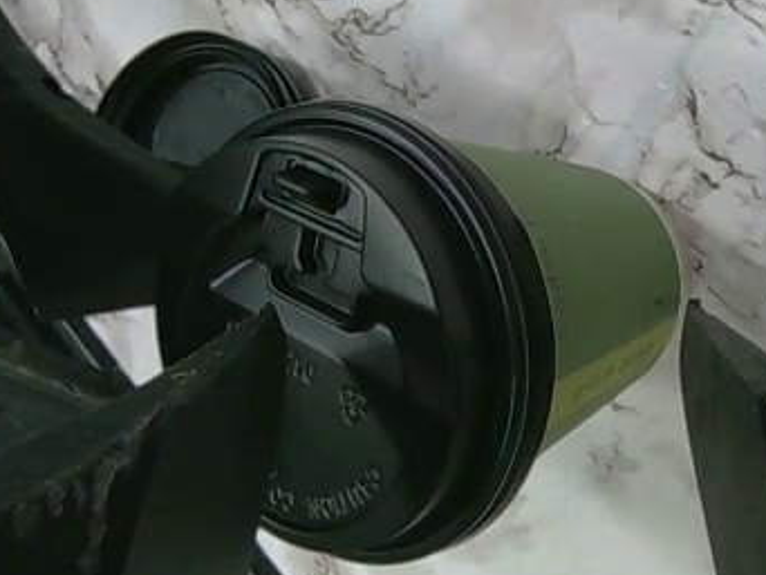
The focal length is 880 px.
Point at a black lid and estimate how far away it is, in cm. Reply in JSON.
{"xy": [393, 260], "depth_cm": 14.7}
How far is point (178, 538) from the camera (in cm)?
10.1
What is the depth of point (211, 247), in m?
0.170
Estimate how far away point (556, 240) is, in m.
0.172
